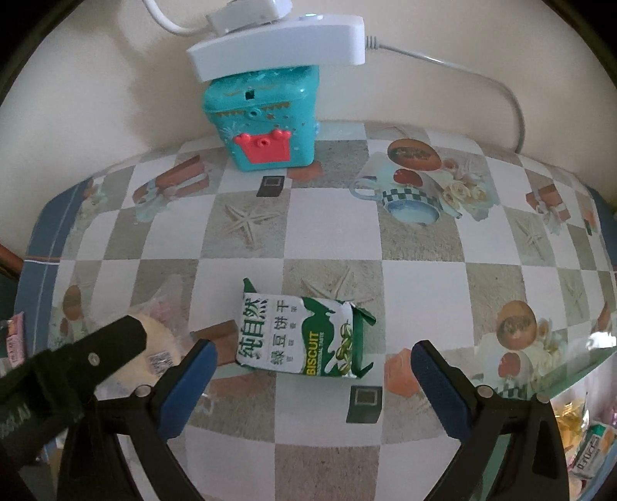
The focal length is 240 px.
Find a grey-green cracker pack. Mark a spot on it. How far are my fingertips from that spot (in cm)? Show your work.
Where the fingertips would meet: at (314, 337), depth ≈ 12.9 cm
Grey-green cracker pack: at (311, 336), depth ≈ 11.6 cm
Forward = object depth - fingertip depth = 11.6 - 12.9 = -1.3 cm
Right of the fingertips ≈ -0.2 cm
Down from the fingertips ≈ -0.4 cm
Straight-line distance = √(forward² + right² + down²) = √((-1.3)² + (-0.2)² + (-0.4)²) = 1.4 cm
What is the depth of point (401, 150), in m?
0.189
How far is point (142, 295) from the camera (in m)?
0.157
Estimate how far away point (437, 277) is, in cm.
14.8
